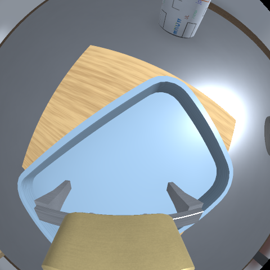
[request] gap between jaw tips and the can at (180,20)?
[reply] 25.5 centimeters
